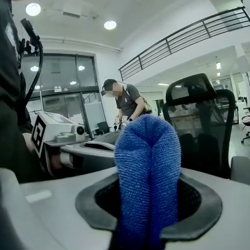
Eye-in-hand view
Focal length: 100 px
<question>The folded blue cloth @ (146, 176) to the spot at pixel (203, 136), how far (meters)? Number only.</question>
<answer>0.62</answer>
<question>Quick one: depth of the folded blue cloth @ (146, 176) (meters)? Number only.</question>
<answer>0.07</answer>
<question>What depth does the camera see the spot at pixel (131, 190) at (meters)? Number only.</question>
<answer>0.07</answer>
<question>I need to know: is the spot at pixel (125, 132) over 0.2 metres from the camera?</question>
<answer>no</answer>
